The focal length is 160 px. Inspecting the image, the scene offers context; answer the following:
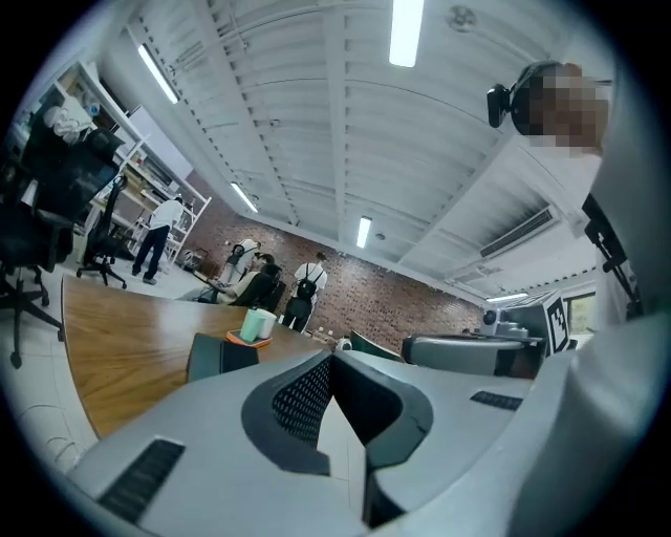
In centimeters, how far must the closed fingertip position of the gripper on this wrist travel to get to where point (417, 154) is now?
212.4

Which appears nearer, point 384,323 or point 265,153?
point 265,153

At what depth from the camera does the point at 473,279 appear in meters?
2.847

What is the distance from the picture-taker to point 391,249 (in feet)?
11.916

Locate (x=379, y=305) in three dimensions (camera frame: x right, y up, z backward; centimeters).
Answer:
(99.3, -97.2, -354.1)

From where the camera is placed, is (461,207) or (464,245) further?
(464,245)

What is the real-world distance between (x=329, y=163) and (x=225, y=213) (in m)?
4.230

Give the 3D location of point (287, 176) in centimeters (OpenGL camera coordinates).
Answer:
(-92.3, 166.5, -271.3)

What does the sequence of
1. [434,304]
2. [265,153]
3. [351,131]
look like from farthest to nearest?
1. [434,304]
2. [265,153]
3. [351,131]

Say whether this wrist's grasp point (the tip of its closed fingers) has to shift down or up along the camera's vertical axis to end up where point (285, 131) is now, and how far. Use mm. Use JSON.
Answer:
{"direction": "up", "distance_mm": 1921}

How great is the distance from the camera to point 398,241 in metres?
3.260

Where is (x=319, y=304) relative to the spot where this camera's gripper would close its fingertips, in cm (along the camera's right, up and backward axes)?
(-40.3, -88.7, -345.9)

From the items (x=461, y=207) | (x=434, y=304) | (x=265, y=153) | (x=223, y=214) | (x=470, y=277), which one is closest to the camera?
(x=461, y=207)

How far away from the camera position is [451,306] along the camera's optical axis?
11.354ft

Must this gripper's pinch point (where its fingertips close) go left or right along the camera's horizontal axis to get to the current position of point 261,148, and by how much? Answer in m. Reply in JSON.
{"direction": "left", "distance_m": 1.235}

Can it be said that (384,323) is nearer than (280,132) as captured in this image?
No

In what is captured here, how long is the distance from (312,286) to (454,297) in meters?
3.691

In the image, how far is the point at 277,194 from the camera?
10.457 feet

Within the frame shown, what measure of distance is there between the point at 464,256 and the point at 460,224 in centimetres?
91.9

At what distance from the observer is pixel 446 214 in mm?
1836

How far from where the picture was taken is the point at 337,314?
3497 millimetres

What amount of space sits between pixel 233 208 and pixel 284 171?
8.070ft

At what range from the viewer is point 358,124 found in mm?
1425

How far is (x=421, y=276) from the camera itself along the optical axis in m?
3.710

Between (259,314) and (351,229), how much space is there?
3253 millimetres

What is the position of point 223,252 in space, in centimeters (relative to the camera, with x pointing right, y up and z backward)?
(-325.0, 34.3, -399.9)

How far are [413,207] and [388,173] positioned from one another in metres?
0.698
